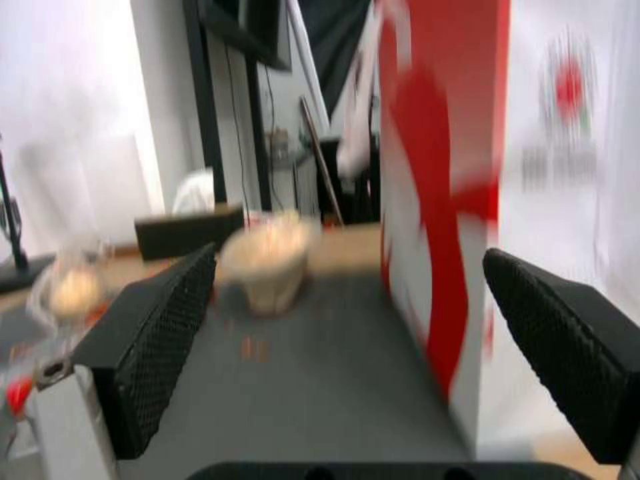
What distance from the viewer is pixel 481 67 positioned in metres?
0.20

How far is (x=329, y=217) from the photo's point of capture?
294.2cm

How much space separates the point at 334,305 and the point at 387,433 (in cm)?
21.3

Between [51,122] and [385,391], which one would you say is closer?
[385,391]

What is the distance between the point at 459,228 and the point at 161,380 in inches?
8.30

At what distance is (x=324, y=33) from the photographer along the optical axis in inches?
50.65

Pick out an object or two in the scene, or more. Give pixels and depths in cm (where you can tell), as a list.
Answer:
- bag (453,201): 24.1 cm
- beige bowl (271,262)

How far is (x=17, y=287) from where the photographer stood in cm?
70.7

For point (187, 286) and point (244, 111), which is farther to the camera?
point (244, 111)

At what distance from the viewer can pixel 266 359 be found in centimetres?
38.2

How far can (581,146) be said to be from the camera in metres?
0.20

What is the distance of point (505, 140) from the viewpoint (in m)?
0.20

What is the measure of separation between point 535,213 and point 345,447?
192mm

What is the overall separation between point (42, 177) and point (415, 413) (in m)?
1.05

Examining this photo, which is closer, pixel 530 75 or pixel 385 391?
pixel 530 75

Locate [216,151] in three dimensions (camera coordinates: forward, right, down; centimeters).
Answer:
(96.9, -31.5, -19.5)

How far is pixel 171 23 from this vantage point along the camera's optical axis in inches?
35.97

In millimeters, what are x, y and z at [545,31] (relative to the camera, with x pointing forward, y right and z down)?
(189, 132, -91)
